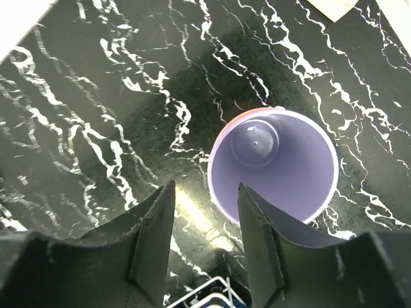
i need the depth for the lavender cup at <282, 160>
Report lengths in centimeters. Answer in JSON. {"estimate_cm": 27.3}
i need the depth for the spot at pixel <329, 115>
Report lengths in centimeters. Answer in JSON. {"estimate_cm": 30.8}
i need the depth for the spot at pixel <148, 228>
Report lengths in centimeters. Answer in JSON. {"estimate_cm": 8.8}
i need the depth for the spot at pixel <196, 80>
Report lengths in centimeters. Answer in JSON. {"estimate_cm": 31.4}
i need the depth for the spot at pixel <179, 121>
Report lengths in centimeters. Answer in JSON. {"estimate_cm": 32.8}
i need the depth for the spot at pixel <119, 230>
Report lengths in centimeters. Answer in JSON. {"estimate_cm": 8.0}
